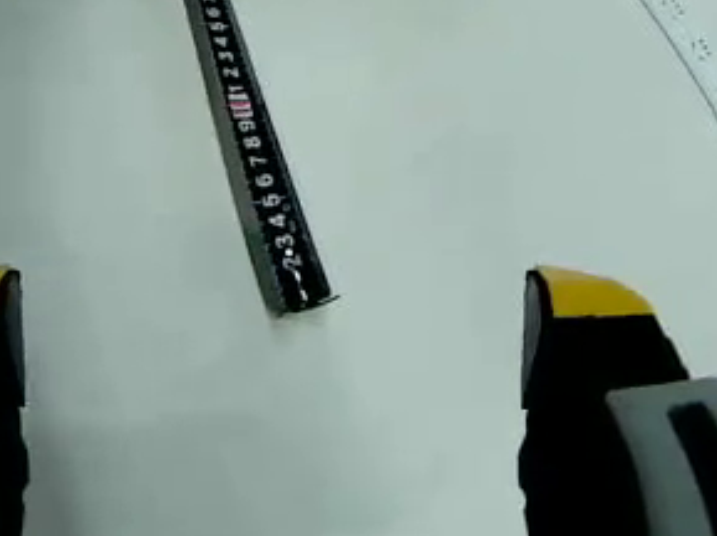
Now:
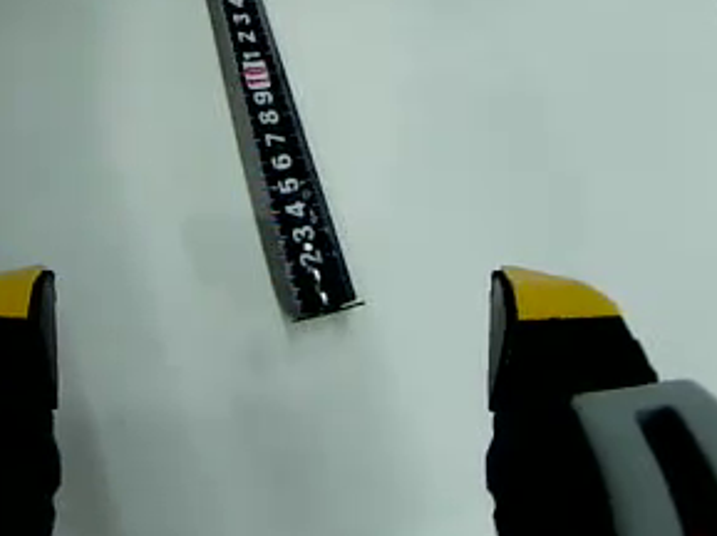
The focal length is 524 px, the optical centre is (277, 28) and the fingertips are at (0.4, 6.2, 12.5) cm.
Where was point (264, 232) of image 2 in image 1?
[250, 240]
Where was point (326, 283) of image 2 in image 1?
[305, 283]
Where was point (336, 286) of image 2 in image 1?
[314, 285]
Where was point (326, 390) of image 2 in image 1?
[303, 382]
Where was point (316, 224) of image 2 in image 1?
[295, 233]
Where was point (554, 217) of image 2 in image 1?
[512, 226]
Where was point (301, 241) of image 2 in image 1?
[283, 248]
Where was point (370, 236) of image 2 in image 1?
[343, 244]
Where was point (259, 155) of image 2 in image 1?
[244, 175]
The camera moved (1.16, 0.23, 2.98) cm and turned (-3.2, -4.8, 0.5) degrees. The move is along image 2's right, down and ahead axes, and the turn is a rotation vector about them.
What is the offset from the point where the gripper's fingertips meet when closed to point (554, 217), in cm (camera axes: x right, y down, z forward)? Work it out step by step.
Same point in image 1: (512, 226)
Lens distortion: significant, but it mostly cancels in the depth
With the camera's turn undone = (512, 226) rotated by (3.2, 4.8, -0.5) degrees = (563, 198)
Disparity in y = 198 − 217 = -19 px
Pixels from centre = 198 − 28 = 170 px
Depth = (focal length × move down − pixels from centre × move ahead) / disparity = (524 × 0.23 − 170 × 2.98) / (-19) = (120.52 − 506.6) / (-19) = -386.08 / (-19) = 20.3 cm
Right of the camera ≈ 12.6 cm
Down from the camera ≈ 8.5 cm
From the fingertips = (right, down, depth) − fingertips = (12.6, 8.5, 20.3) − (0.4, 6.2, 12.5) = (12.2, 2.3, 7.8) cm
Is that point where the fingertips would close? no
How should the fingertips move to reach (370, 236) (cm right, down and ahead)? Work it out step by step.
Same point in image 1: (343, 244)
Lens distortion: too large to triangulate
Estimated depth ≈ 19.5 cm
Right of the camera ≈ 3.7 cm
Down from the camera ≈ 8.3 cm
From the fingertips = (right, down, depth) − fingertips = (3.7, 8.3, 19.5) − (0.4, 6.2, 12.5) = (3.3, 2.1, 7.0) cm
Is that point where the fingertips would close? no
